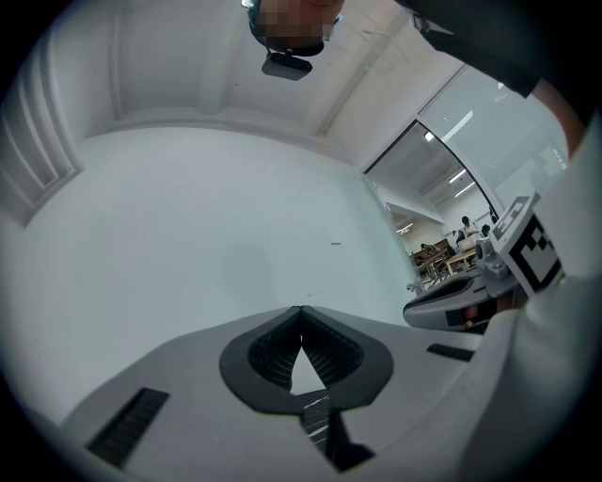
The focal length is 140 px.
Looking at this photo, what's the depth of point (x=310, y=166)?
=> 119.7 cm
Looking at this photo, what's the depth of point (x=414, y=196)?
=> 268.7 cm
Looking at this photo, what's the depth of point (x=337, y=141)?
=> 180.1 cm
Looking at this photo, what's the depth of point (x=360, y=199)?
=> 137.4 cm
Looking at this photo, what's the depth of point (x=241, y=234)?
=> 66.0 cm
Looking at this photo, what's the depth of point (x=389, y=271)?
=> 111.9 cm
